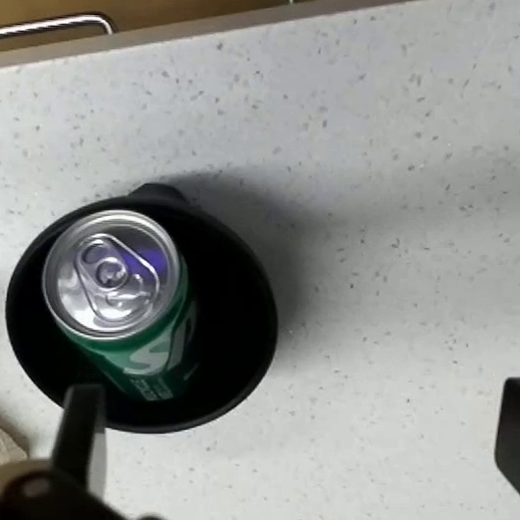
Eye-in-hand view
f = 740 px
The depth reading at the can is 0.29 m.
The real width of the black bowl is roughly 0.12 m.
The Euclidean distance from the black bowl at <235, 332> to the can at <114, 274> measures 0.09 m.
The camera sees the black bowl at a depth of 0.35 m.
